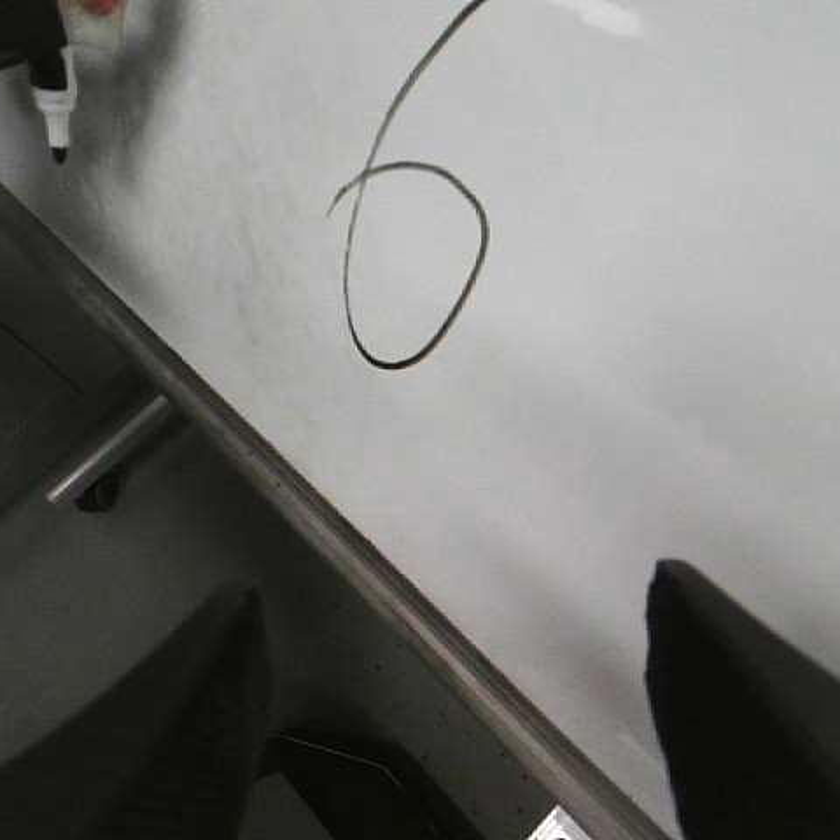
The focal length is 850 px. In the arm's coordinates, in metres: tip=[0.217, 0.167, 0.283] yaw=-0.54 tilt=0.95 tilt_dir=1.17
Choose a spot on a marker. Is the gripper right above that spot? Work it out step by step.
Marker: pixel (53, 69)
Going straight down, the gripper lands at: (568, 807)
Error right in the image: about -0.140 m
Error up in the image: about 0.217 m
Image right, in the arm's axes = (cos(yaw), sin(yaw)) = (cos(-0.54), sin(-0.54)) = (0.858, -0.514)
Image up, in the arm's axes = (-sin(yaw), cos(yaw)) = (0.514, 0.858)
Move = error right * image right + error up * image up = -0.140 * (0.858, -0.514) + 0.217 * (0.514, 0.858) = (-0.009, 0.258) m
Goal = tip + move = (0.217, 0.167) + (-0.009, 0.258) = (0.208, 0.425) m
Distance to move = sqrt((-0.009)^2 + 0.258^2) = 0.258 m
Lined up (within 0.02 m)? 0.258 >= 0.02, so no
